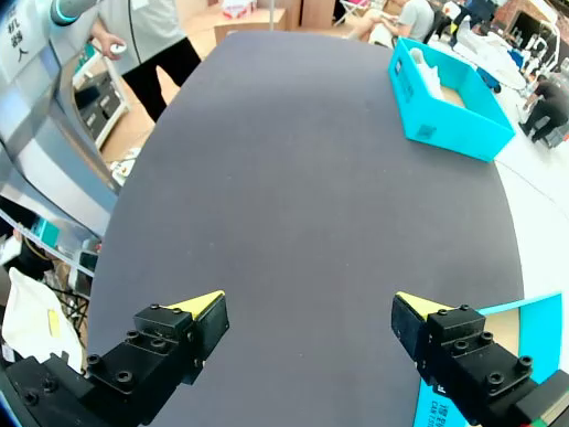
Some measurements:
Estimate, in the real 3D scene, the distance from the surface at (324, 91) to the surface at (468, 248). About 53.0 centimetres
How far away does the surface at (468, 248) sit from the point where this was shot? About 36.9 centimetres
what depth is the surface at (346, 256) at About 37.4 centimetres
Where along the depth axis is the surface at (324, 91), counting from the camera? About 56.3 centimetres
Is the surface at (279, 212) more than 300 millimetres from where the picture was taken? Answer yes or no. Yes
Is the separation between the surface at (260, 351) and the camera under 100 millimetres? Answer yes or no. No
